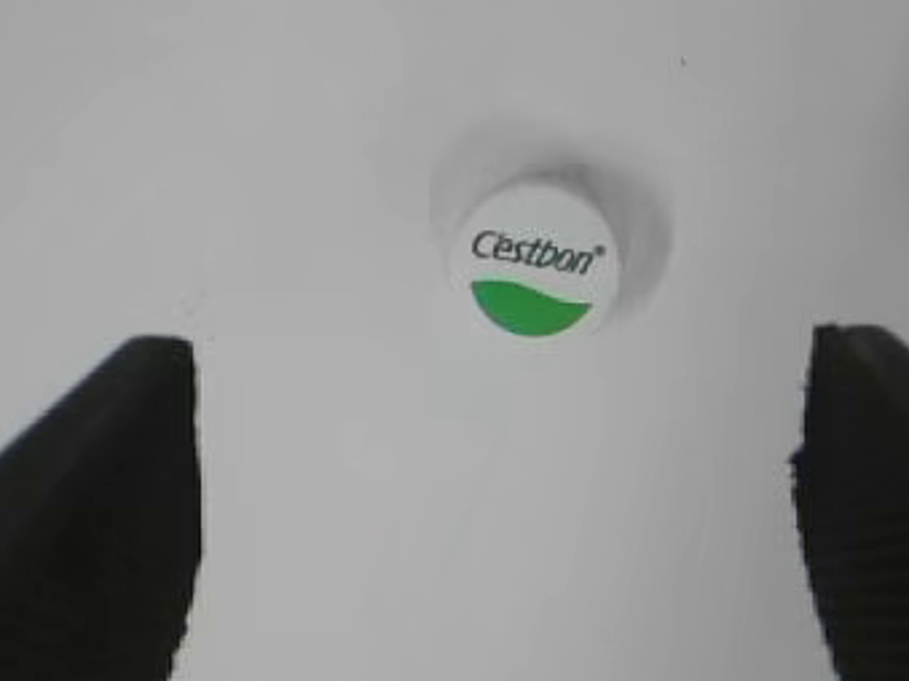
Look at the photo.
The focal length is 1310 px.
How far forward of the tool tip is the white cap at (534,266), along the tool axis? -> 9.3 centimeters
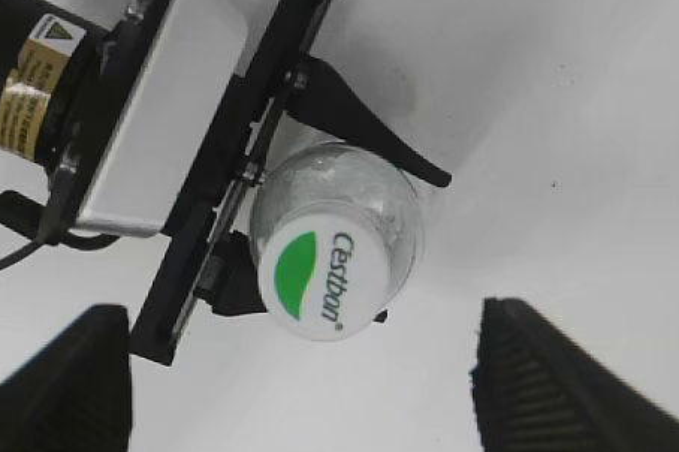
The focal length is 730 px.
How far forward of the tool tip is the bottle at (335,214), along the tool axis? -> 5.8 centimeters
